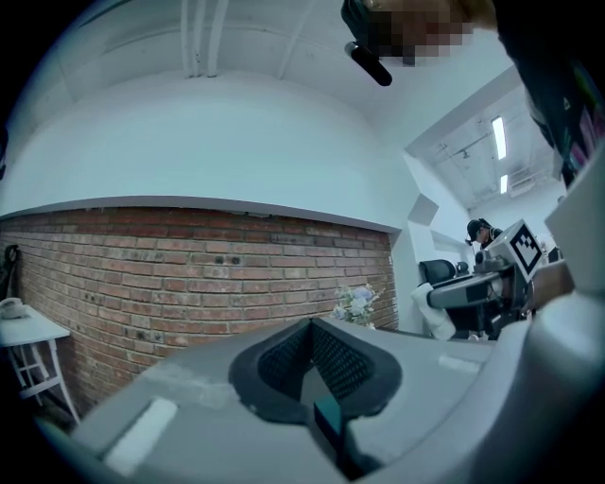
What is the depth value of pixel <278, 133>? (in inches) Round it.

27 inches.

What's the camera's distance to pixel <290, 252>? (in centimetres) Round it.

68 centimetres.

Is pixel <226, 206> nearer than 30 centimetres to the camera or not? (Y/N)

N.

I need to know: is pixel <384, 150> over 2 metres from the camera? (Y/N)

N.

